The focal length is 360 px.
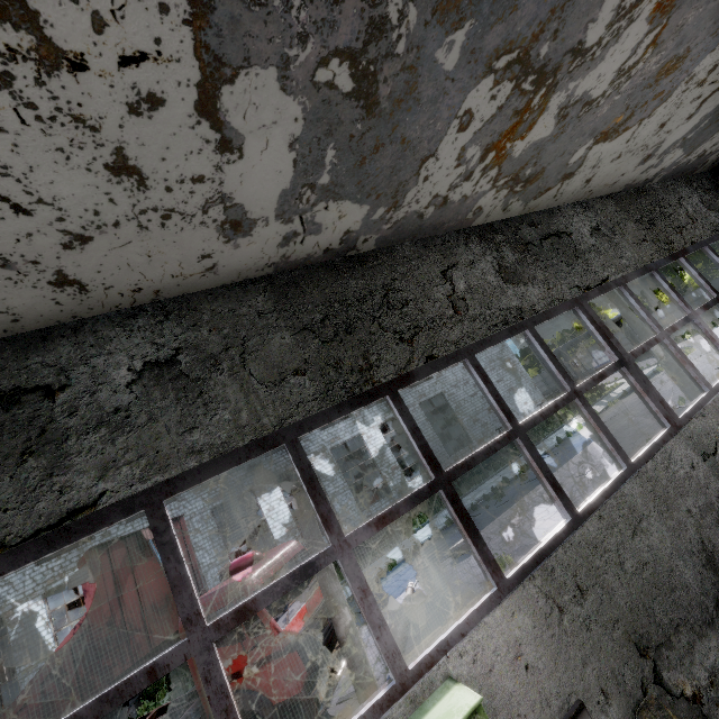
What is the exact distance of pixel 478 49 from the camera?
3061mm

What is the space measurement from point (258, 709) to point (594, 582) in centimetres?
673

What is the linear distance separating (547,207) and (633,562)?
5.95 m

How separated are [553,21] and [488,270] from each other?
294 cm

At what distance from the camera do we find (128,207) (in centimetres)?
276

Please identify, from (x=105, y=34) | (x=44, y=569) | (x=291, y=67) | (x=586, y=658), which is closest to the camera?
(x=105, y=34)

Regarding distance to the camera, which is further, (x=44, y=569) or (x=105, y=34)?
(x=44, y=569)

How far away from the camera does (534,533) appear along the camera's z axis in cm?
1184

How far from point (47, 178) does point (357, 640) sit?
917 centimetres

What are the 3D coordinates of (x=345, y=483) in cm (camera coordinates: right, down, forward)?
(-105, 927, 2684)

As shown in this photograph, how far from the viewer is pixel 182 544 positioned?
419 inches

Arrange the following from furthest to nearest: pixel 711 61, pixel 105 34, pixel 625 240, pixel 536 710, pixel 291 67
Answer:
pixel 625 240, pixel 711 61, pixel 536 710, pixel 291 67, pixel 105 34

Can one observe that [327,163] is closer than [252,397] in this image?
Yes

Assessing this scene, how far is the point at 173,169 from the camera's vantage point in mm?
2670

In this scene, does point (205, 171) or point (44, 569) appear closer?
point (205, 171)

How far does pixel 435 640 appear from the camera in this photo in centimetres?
332

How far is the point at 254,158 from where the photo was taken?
9.59ft

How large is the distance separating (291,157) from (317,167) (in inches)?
12.1

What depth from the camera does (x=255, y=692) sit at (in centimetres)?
688

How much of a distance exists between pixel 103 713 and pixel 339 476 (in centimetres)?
2527

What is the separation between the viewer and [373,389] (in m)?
4.18

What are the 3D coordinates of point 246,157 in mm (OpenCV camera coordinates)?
(-905, -1616, 2881)

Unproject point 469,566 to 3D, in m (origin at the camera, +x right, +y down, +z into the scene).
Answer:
(3.68, 6.95, 12.06)
